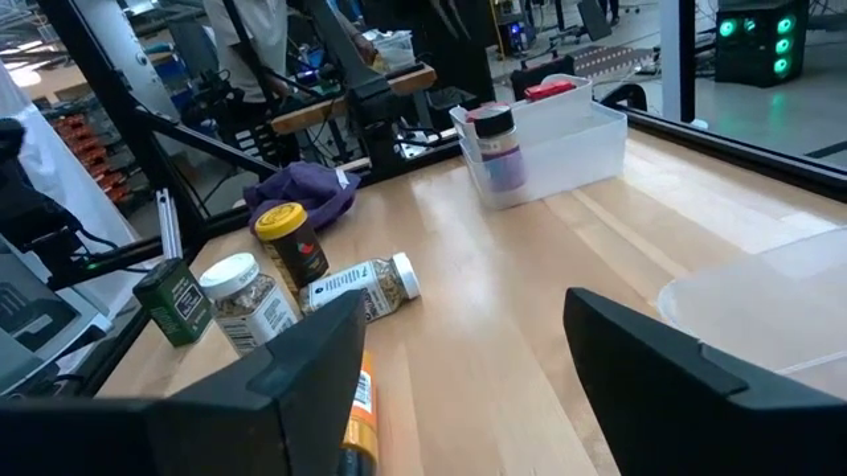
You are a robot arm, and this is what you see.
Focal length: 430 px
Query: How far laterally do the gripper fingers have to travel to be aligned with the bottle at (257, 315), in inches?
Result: Left by 6in.
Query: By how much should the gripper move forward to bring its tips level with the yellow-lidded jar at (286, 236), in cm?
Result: 28cm.
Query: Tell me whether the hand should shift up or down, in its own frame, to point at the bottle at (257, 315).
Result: Down.
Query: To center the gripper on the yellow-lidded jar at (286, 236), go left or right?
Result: Left.
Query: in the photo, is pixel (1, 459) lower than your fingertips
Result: Yes.
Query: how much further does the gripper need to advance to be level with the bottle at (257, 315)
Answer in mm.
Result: 203mm.
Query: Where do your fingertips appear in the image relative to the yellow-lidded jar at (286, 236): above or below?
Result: Below.
